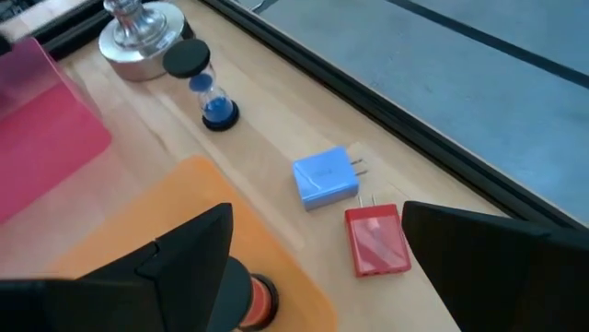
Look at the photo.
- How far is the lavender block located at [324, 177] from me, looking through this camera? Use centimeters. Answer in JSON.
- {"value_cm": 28.5}
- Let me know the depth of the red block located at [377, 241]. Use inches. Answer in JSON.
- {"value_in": 9.9}
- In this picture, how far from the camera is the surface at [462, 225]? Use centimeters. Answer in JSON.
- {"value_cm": 7.7}
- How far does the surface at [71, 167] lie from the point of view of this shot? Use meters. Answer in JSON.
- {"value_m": 0.353}
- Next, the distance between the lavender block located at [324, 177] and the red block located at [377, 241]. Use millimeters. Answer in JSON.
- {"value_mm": 74}
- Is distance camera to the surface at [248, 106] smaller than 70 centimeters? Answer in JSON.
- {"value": true}
